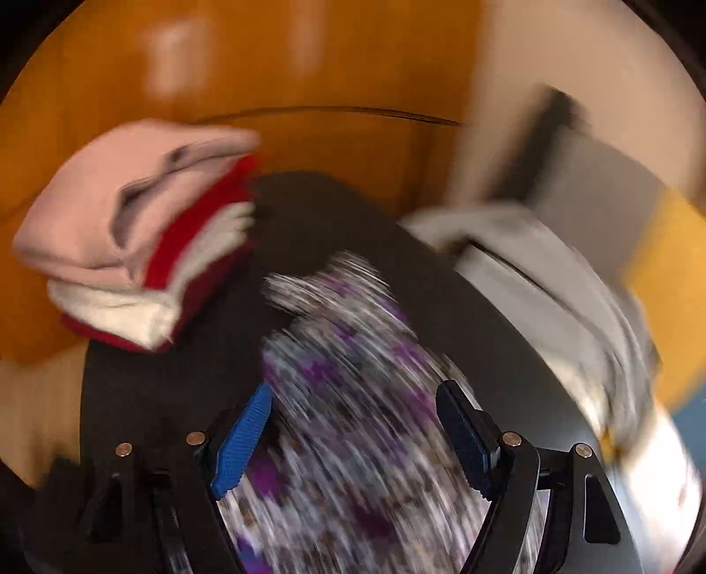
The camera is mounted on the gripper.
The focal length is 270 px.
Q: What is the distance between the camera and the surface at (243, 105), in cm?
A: ~59.5 cm.
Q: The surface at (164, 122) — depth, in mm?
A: ~503 mm.
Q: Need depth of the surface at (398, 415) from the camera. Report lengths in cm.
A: ~23.2 cm.
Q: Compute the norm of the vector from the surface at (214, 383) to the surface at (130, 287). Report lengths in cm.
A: ~12.9 cm.
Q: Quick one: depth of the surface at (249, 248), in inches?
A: ~15.6 in.
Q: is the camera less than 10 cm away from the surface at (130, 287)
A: No.
